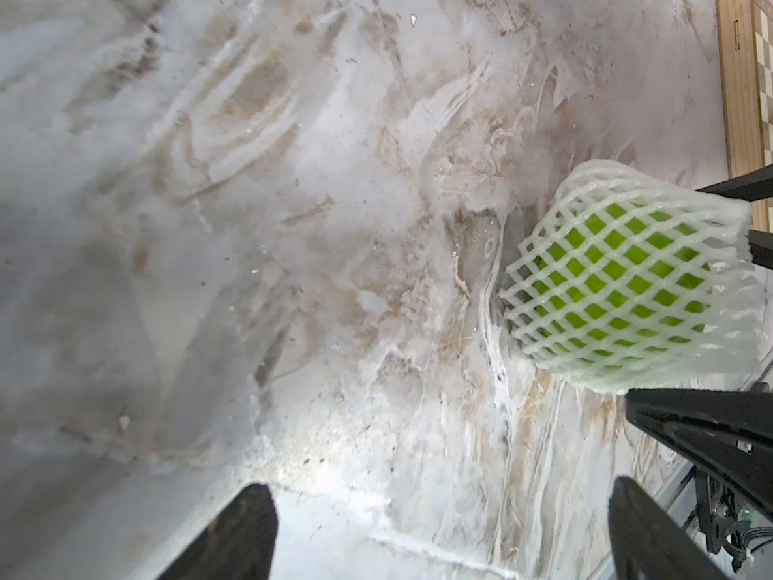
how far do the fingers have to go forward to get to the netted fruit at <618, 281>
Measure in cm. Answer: 8.0 centimeters.
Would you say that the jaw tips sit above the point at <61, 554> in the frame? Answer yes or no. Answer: Yes.
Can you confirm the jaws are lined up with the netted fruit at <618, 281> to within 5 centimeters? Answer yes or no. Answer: No.
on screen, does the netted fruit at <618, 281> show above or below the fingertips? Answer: Above.
